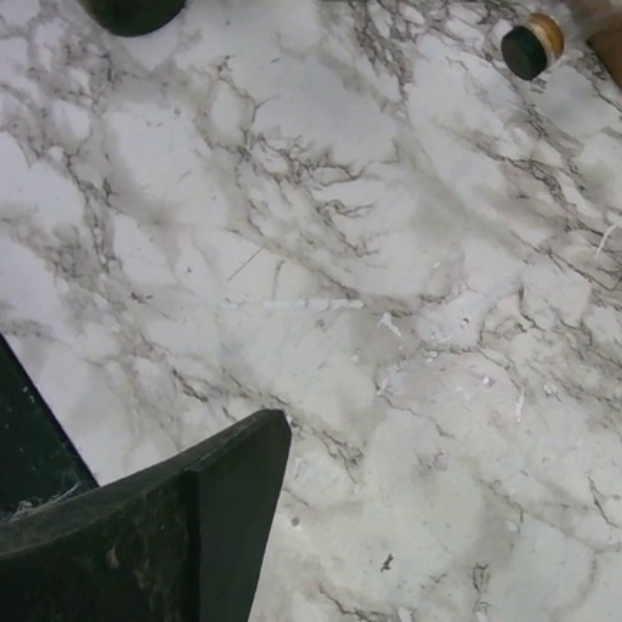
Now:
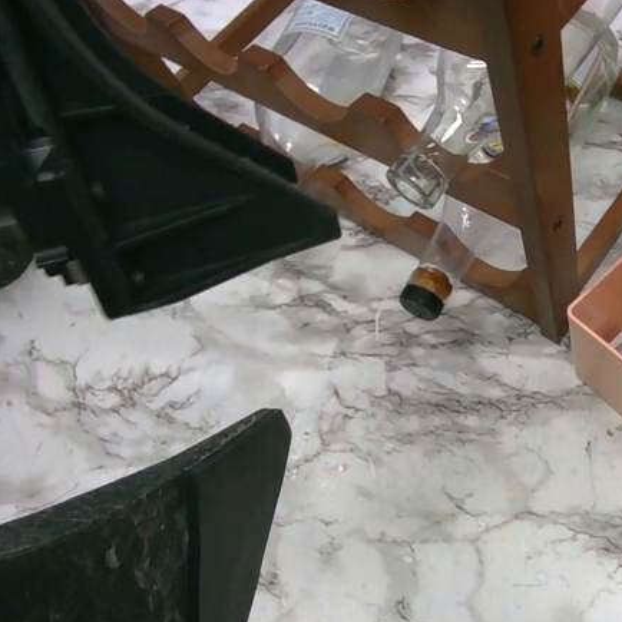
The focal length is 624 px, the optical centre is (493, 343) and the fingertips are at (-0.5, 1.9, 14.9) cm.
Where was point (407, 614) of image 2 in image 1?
[482, 585]
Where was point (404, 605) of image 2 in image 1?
[484, 574]
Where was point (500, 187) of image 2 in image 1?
out of view
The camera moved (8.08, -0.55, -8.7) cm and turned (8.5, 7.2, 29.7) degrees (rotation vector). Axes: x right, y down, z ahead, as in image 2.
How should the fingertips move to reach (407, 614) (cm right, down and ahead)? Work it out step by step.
In image 1: (482, 585)
Lens distortion: small
Without the rotation = (482, 585) rotated by (-8.5, -7.2, -29.7) degrees = (558, 686)
Parallax in x = 558 − 407 = 151 px
Pixels from centre = 558 − 493 = 65 px
Depth = (focal length × move right − pixels from centre × move ahead) ÷ parallax = (624 × 8.08 − 65 × (-8.7)) ÷ 151 = (5041.92 − (-565.5)) ÷ 151 = 5607.42 ÷ 151 = 37.1 cm
Right of the camera = (x − centre x) × depth ÷ focal length = (407 − 493) × 37.1 ÷ 624 = -5.1 cm
Down from the camera = (y − centre y) × depth ÷ focal length = (614 − 343) × 37.1 ÷ 624 = 16.1 cm
Offset = (right, down, depth) − fingertips = (-5.1, 16.1, 37.1) − (-0.5, 1.9, 14.9) = (-4.6, 14.2, 22.2) cm
Between the fingers? no
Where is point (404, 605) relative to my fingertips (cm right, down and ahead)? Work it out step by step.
In image 1: (484, 574)
Lens distortion: small
Without the rotation = (484, 574) rotated by (-8.5, -7.2, -29.7) degrees = (554, 674)
Parallax in x = 554 − 404 = 150 px
Pixels from centre = 554 − 493 = 61 px
Depth = (focal length × move right − pixels from centre × move ahead) ÷ parallax = (624 × 8.08 − 61 × (-8.7)) ÷ 150 = (5041.92 − (-530.7)) ÷ 150 = 5572.62 ÷ 150 = 37.2 cm
Right of the camera = (x − centre x) × depth ÷ focal length = (404 − 493) × 37.2 ÷ 624 = -5.3 cm
Down from the camera = (y − centre y) × depth ÷ focal length = (605 − 343) × 37.2 ÷ 624 = 15.6 cm
Offset = (right, down, depth) − fingertips = (-5.3, 15.6, 37.2) − (-0.5, 1.9, 14.9) = (-4.8, 13.7, 22.3) cm
Between the fingers? no
